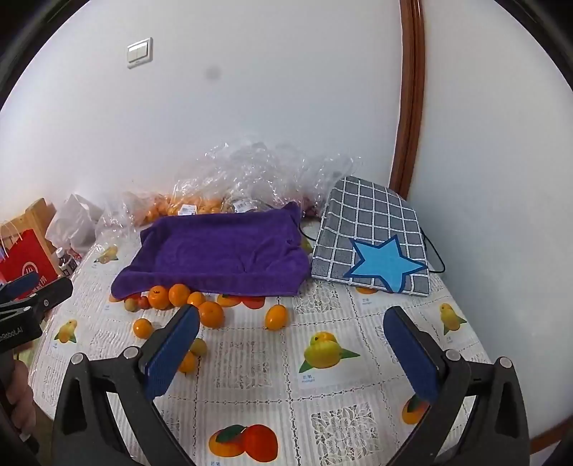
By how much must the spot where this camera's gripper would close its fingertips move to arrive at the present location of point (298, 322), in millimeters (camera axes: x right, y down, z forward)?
(11, 86, 197)

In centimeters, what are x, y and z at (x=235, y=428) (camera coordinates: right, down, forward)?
(-6.7, 22.4, 19.0)

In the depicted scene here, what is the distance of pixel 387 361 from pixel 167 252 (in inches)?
18.84

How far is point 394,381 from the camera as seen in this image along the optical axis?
235 mm

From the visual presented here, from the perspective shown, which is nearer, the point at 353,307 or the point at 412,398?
the point at 412,398

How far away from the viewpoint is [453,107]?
36.2 cm

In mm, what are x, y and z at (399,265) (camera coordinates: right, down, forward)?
(213, 43, 393)

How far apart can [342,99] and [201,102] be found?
1.310 ft

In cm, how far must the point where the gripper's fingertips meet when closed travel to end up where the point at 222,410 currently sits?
20.9

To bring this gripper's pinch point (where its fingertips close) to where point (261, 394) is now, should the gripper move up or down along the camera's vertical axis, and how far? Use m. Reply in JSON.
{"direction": "down", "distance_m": 0.155}

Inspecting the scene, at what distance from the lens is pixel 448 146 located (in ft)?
1.379

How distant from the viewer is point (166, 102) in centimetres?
46.4

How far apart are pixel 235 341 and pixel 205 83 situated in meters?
0.624

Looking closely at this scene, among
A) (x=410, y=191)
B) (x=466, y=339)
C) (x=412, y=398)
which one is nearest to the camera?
(x=412, y=398)

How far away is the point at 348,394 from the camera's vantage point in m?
0.228

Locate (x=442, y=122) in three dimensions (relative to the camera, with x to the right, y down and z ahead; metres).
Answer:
(0.407, -0.326, 0.421)

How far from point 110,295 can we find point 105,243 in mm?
201

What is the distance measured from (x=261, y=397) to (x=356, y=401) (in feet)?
0.399

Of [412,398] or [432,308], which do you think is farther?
[432,308]

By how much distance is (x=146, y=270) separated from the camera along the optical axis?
0.376m

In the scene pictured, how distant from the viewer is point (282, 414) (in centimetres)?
21.0

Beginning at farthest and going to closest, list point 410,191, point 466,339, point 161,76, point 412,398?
point 410,191 → point 161,76 → point 466,339 → point 412,398

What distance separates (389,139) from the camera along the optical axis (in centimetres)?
60.3

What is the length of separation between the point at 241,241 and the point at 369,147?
19.12 inches

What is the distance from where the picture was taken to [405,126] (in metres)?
0.541

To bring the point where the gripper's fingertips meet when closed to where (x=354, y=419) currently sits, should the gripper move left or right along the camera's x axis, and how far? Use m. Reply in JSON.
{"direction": "right", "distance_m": 0.078}

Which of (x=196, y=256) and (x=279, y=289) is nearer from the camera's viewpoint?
(x=279, y=289)
